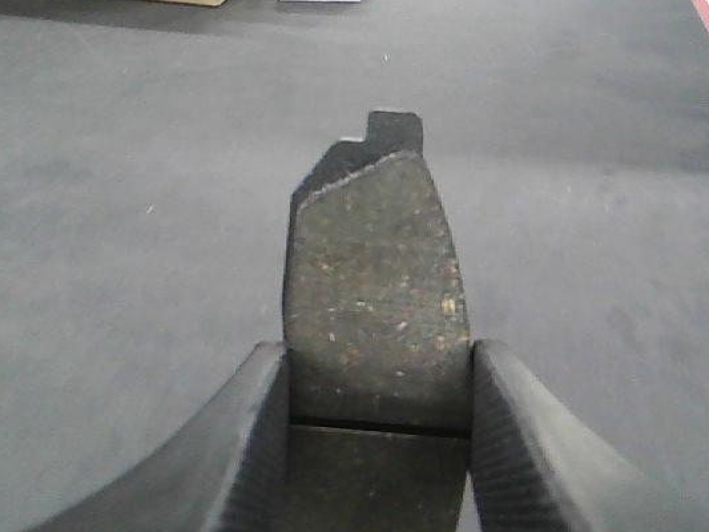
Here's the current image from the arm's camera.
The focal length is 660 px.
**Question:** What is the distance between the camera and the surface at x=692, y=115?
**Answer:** About 75.6 cm

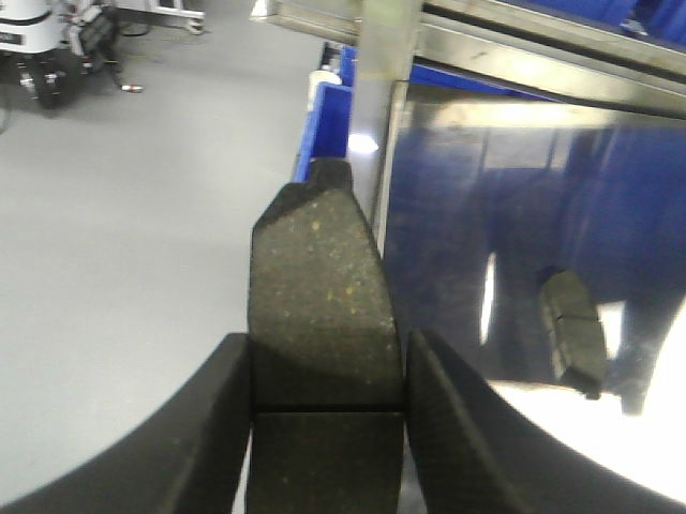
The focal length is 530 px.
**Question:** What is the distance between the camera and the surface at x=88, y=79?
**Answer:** About 197.1 cm

